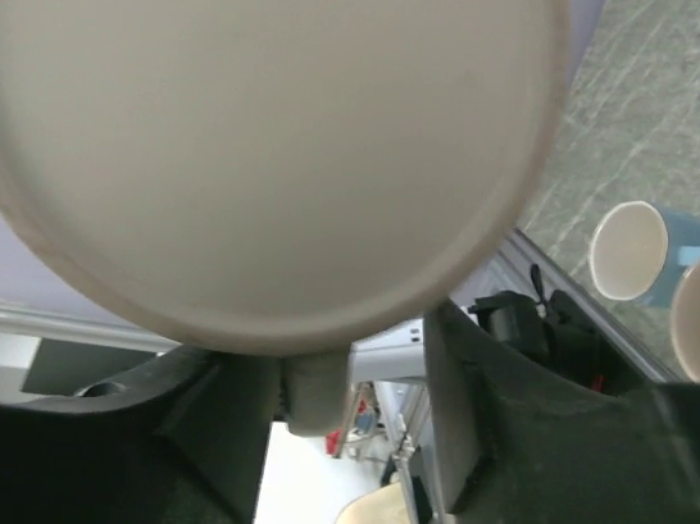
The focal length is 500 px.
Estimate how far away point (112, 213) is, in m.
0.082
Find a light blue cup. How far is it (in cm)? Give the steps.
Location: (645, 244)
Endpoints: (642, 304), (675, 210)
Apparent size = sqrt((675 - 642)^2 + (304 - 210)^2) = 100 px
Real size: about 7.7 cm
Depth = focal length * real size / apparent size = 500 * 7.7 / 100 = 38.5 cm
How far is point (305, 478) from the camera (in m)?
2.339
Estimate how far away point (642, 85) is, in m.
0.582
